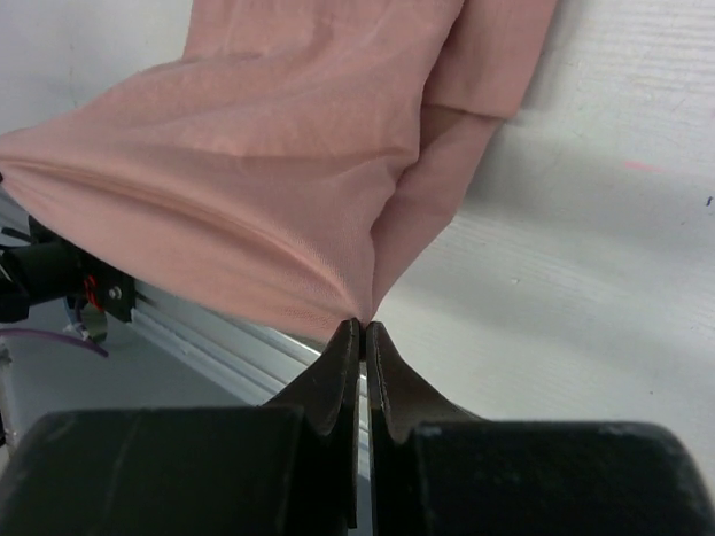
Q: The spot at (26, 366) — depth?
A: 72.8 cm.
Q: Depth estimate for the spot at (88, 124), please.
A: 24.7 cm.
Q: Which lies at a shorter distance from the camera: the spot at (184, 116) or the spot at (654, 277)?
A: The spot at (654, 277).
